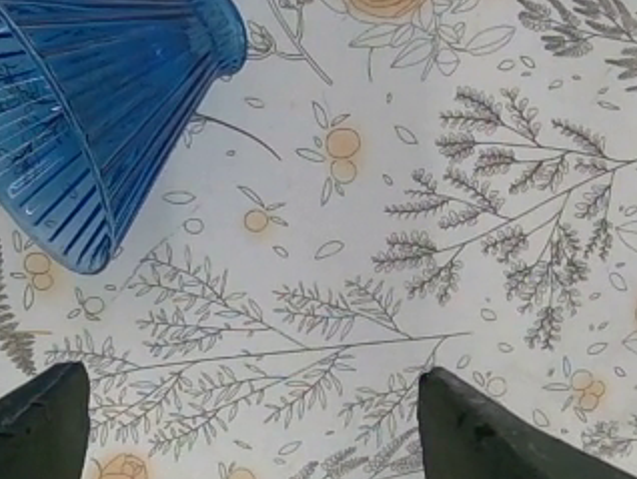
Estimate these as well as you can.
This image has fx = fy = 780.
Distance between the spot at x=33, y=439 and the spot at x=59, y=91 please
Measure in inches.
3.9 inches
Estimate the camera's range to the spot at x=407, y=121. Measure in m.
0.294 metres
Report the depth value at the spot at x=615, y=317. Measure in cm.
32.1 centimetres
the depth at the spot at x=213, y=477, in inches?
11.2 inches
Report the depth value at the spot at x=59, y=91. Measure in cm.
18.2 centimetres
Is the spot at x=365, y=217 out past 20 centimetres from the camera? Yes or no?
yes
